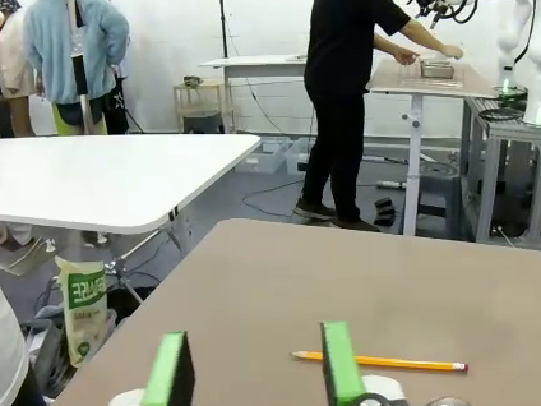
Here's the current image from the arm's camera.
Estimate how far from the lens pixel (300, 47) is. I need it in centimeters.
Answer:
The camera is 403.3 cm from pixel (300, 47).
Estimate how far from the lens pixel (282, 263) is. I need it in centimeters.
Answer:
The camera is 63.6 cm from pixel (282, 263).
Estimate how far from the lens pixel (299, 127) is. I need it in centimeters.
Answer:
The camera is 422.7 cm from pixel (299, 127).
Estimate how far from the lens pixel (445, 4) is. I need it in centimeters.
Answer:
The camera is 212.1 cm from pixel (445, 4).
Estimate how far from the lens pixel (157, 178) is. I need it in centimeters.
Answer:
The camera is 99.2 cm from pixel (157, 178).
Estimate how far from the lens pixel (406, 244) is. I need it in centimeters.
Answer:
The camera is 67.0 cm from pixel (406, 244).
